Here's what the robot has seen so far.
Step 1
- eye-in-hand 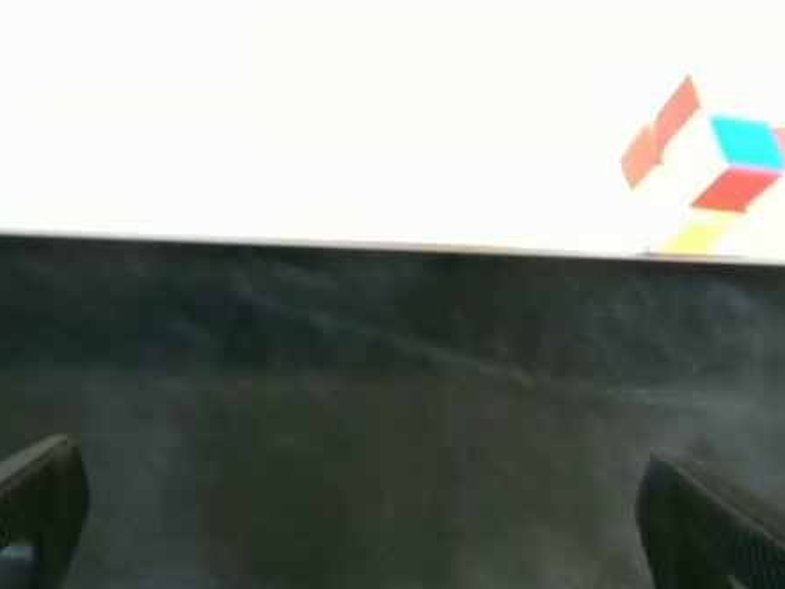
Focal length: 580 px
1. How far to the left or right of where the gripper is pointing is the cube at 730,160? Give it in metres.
0.117 m right
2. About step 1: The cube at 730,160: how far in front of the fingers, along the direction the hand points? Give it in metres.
0.112 m
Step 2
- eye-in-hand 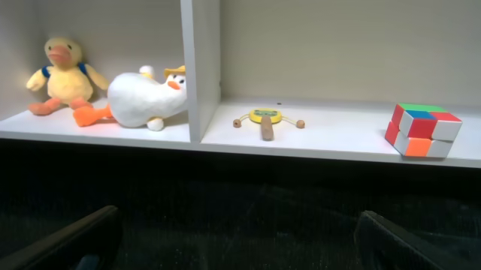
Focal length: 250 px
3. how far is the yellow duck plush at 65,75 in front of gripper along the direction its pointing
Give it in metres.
0.320 m
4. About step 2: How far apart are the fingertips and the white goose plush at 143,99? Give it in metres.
0.269 m
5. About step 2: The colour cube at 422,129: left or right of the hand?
right
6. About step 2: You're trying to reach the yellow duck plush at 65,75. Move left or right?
left
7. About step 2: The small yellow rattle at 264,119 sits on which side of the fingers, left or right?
right
